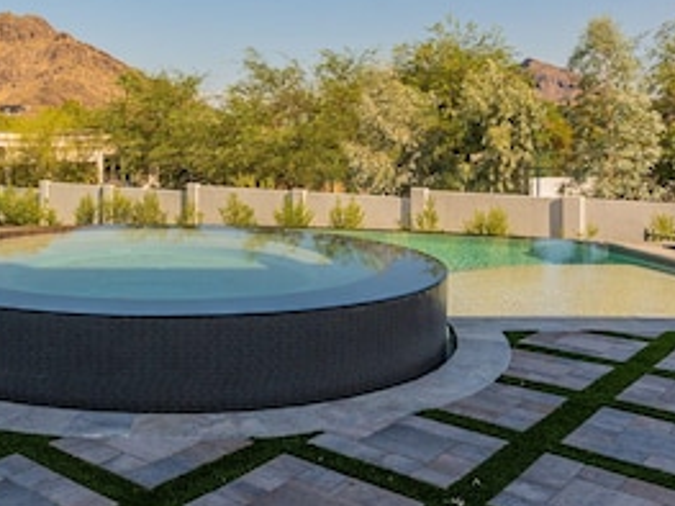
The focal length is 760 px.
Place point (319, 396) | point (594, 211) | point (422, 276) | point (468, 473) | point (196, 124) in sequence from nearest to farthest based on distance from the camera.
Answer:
point (468, 473) < point (319, 396) < point (422, 276) < point (594, 211) < point (196, 124)

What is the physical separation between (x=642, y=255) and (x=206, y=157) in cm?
1243

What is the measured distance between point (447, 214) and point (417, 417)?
1453cm

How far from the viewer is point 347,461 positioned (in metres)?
5.15

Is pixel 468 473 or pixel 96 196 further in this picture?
pixel 96 196

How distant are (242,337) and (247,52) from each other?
72.1 feet

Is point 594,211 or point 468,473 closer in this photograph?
point 468,473

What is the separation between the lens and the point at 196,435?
5334 mm

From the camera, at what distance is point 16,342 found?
5536mm

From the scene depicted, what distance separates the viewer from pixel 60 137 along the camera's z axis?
2800cm

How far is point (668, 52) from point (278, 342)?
2258 centimetres

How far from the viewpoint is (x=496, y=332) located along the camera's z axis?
8.66 metres

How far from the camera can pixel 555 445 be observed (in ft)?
18.7

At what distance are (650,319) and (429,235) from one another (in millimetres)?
9748

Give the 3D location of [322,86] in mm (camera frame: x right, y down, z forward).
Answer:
(-632, -5973, 27029)

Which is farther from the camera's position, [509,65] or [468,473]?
[509,65]

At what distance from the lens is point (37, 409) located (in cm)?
552

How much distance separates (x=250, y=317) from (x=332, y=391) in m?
0.96

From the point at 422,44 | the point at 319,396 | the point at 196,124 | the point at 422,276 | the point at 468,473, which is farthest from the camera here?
the point at 422,44

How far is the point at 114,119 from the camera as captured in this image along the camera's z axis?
24419 millimetres

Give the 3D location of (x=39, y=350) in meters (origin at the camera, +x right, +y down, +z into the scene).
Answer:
(-2.24, 0.75, 5.53)

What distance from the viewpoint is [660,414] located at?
6.54 meters

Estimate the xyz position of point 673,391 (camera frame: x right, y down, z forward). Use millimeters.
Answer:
(2614, 1055, 7155)
